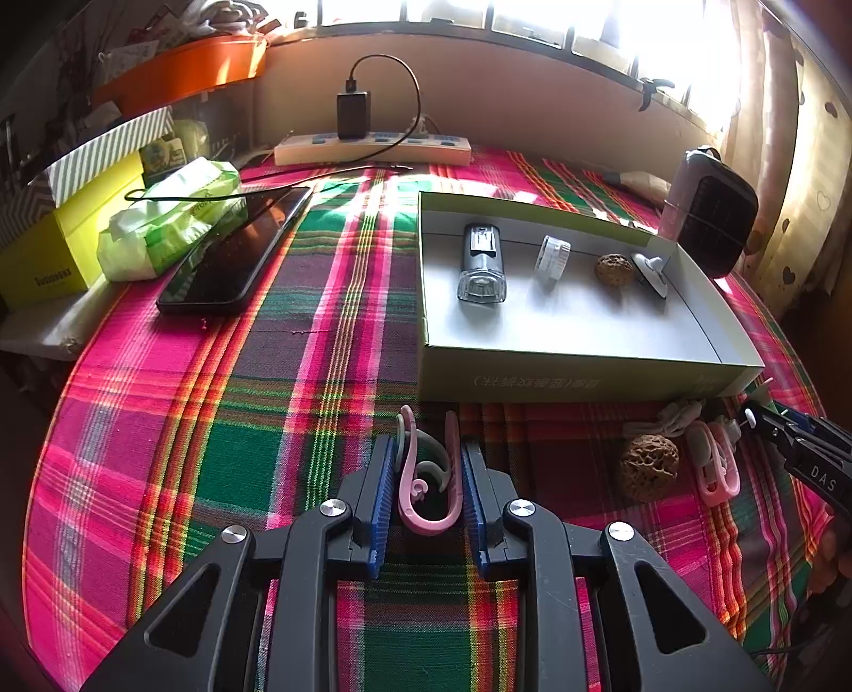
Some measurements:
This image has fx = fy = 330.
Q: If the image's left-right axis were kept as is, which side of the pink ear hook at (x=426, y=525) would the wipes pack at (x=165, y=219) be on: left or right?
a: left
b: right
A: a
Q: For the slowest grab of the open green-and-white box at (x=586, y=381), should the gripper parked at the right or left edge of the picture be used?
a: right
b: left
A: b
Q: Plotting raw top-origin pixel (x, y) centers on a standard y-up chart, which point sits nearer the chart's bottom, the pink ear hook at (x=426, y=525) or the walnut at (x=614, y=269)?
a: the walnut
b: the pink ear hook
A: a
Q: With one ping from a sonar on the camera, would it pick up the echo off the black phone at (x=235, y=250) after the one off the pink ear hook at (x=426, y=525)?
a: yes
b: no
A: a
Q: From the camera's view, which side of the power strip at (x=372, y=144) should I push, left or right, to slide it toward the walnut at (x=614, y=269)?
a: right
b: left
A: b
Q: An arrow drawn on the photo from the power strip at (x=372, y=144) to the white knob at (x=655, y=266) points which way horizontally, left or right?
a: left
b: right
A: b
